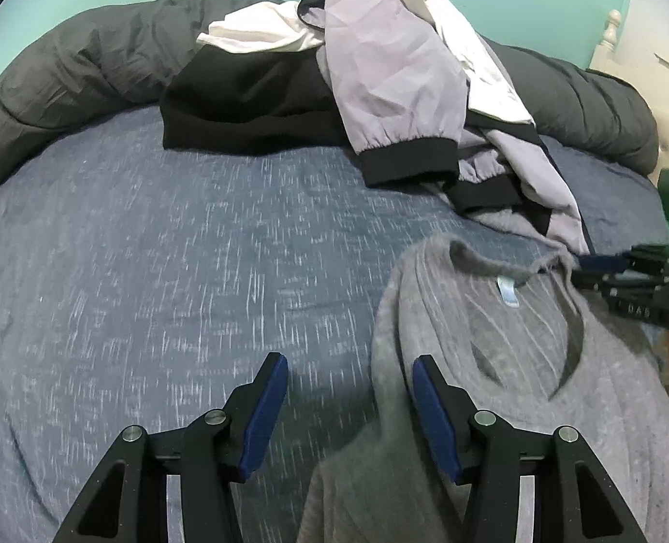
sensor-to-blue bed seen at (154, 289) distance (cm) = 17.3
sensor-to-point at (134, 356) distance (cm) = 14.3
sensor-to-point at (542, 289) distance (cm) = 20.6
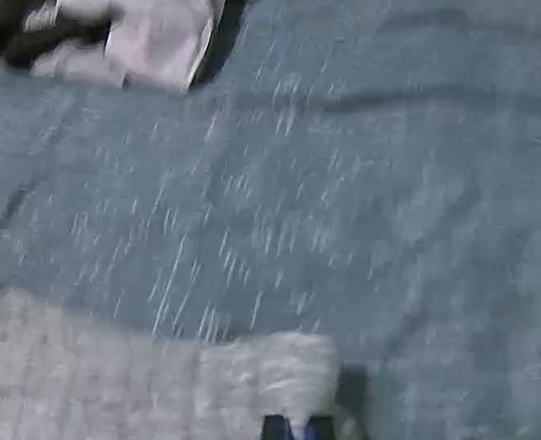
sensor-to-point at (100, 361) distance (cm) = 14.9
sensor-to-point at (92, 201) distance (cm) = 22.1
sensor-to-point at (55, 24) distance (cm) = 32.7
